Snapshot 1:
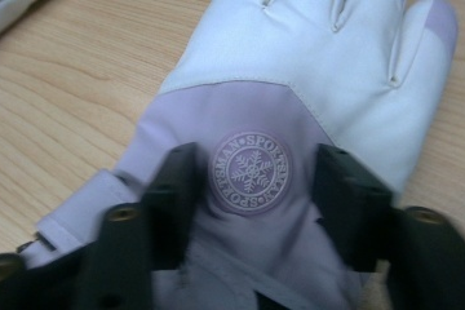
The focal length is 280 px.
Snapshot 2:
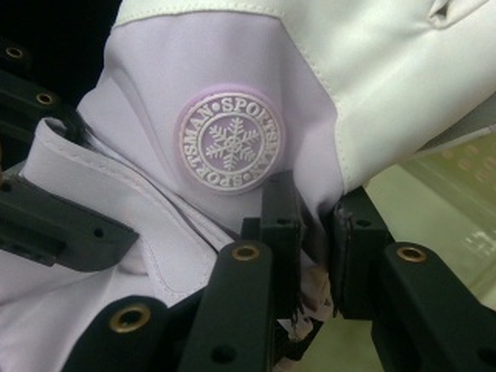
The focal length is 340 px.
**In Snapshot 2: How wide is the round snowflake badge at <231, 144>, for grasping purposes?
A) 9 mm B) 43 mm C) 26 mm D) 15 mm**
C)

